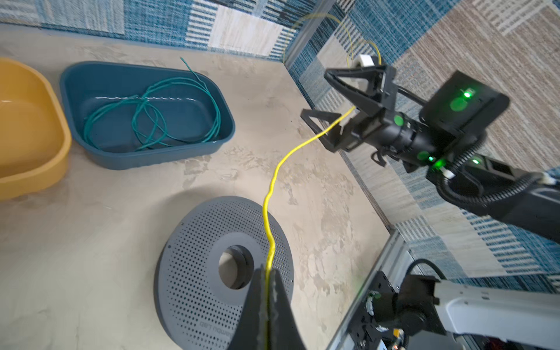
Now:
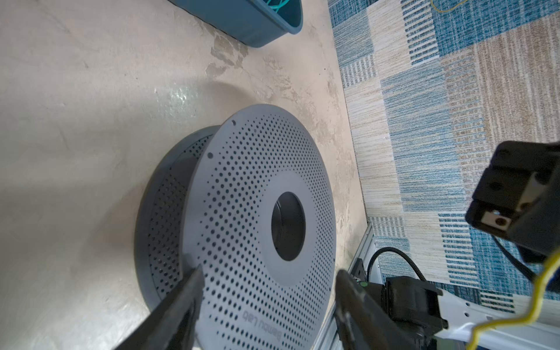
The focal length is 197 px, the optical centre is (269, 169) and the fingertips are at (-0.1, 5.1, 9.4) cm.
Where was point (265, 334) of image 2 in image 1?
[218, 334]
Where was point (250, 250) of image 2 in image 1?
[201, 288]
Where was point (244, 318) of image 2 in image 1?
[201, 325]
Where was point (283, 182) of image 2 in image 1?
[226, 241]
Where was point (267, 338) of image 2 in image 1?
[220, 337]
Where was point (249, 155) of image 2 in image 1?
[194, 236]
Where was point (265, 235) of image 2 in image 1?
[214, 277]
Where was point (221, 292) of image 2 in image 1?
[182, 314]
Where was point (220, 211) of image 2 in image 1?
[178, 271]
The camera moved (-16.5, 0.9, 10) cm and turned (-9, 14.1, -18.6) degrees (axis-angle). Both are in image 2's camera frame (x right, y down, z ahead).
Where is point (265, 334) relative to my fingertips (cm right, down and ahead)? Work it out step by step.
In image 1: (218, 334)
Lens distortion: small
Without the rotation = (218, 334) rotated by (9, -14.1, 18.6) degrees = (123, 272)
Shift in x = 123 − 265 = -142 px
Pixels from centre = 123 − 269 = -146 px
Depth = (focal length × move right − pixels from centre × move ahead) ÷ shift = (197 × (-16.5) − (-146) × 10) ÷ (-142) = (-3250.5 − (-1460)) ÷ (-142) = -1790.5 ÷ (-142) = 12.6 cm
Right of the camera ≈ -0.2 cm
Down from the camera ≈ 9.9 cm
Offset = (right, down, depth) − fingertips = (-0.2, 9.9, 12.6) − (-0.1, 5.1, 9.4) = (-0.1, 4.8, 3.2) cm
Between the fingers? no
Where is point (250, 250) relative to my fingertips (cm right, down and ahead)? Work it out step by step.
In image 1: (201, 288)
Lens distortion: small
Without the rotation = (201, 288) rotated by (9, -14.1, 18.6) degrees = (115, 226)
Shift in x = 115 − 250 = -135 px
Pixels from centre = 115 − 269 = -154 px
Depth = (focal length × move right − pixels from centre × move ahead) ÷ shift = (197 × (-16.5) − (-154) × 10) ÷ (-135) = (-3250.5 − (-1540)) ÷ (-135) = -1710.5 ÷ (-135) = 12.7 cm
Right of the camera ≈ -1.2 cm
Down from the camera ≈ 4.9 cm
Offset = (right, down, depth) − fingertips = (-1.2, 4.9, 12.7) − (-0.1, 5.1, 9.4) = (-1.1, -0.2, 3.3) cm
Between the fingers? no
